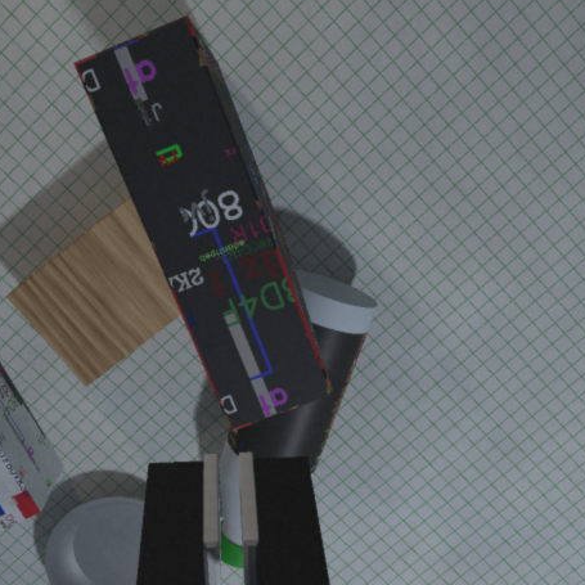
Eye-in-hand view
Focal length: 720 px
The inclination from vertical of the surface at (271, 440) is 74 deg.
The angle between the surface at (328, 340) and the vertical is 84 deg.
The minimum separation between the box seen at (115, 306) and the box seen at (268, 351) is 1 centimetre.
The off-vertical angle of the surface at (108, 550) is 90 deg.
